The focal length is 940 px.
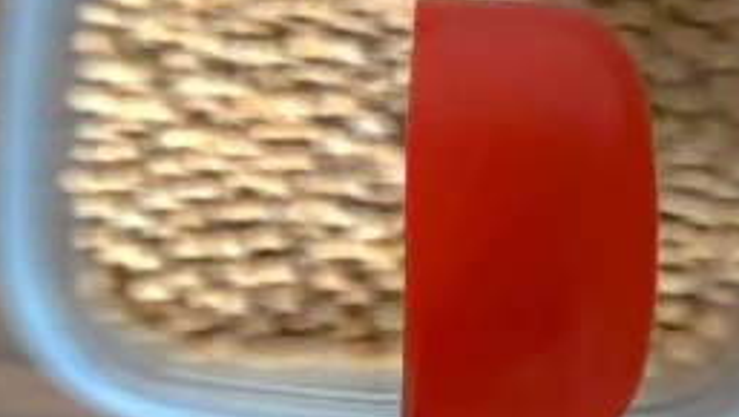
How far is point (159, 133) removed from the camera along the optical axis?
0.644 ft

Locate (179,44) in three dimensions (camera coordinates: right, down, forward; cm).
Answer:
(-3.9, -3.4, 19.5)

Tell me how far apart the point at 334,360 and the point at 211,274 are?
31mm

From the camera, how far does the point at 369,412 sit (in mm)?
180

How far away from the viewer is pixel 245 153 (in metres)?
0.197

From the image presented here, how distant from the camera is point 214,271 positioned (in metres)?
0.196

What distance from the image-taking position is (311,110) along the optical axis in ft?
0.644

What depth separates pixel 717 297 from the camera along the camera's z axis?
6.88 inches

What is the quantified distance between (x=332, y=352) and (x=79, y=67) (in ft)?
0.256

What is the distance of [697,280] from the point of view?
7.05 inches

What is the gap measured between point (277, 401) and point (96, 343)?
3.7 centimetres

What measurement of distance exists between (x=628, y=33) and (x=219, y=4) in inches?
3.30

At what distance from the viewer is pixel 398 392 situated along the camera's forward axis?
0.610ft

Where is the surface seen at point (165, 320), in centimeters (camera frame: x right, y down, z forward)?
(-4.2, 2.3, 19.3)

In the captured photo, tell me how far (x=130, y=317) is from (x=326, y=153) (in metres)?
0.052

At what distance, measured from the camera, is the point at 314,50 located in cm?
19.6

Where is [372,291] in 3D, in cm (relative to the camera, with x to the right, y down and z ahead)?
(0.1, 1.8, 19.8)

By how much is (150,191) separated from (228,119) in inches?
0.87
